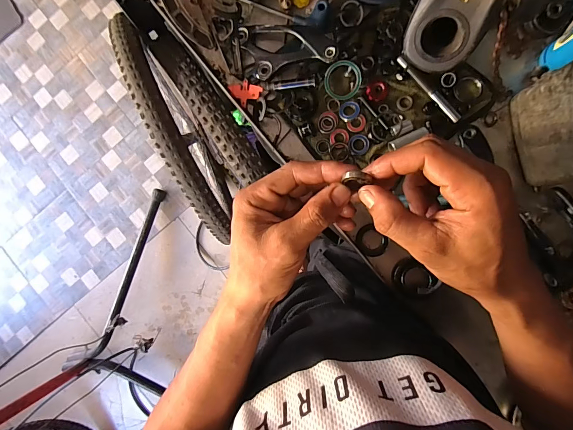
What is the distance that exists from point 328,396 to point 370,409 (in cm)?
4.1

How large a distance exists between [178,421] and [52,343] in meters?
1.51

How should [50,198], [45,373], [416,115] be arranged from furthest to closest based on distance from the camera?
[50,198] → [45,373] → [416,115]

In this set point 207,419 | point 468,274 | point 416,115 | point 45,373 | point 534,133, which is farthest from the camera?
point 45,373

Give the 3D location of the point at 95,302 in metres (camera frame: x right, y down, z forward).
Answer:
(-0.813, 0.374, 1.432)

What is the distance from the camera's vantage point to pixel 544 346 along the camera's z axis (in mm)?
250

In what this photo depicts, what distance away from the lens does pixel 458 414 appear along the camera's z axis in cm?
22.8

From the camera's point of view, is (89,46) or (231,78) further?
(89,46)

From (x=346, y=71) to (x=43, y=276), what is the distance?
154.0 cm

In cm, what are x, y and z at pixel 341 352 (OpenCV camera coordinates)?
(5.2, 13.0, 31.5)

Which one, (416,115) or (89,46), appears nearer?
(416,115)

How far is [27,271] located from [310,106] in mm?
1518

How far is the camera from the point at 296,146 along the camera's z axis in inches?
19.93

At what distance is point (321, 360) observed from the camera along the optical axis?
310mm

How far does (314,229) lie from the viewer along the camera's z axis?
249 mm

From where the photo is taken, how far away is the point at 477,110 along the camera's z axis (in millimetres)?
479

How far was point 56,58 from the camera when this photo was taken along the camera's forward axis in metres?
1.41

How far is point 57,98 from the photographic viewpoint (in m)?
1.42

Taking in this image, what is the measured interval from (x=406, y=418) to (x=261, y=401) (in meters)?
0.14

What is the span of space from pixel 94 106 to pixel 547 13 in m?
1.50

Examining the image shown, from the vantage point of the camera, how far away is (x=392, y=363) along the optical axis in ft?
0.96

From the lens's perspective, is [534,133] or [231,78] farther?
[231,78]

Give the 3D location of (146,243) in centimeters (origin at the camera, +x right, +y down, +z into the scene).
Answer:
(-57.4, 11.9, 137.7)
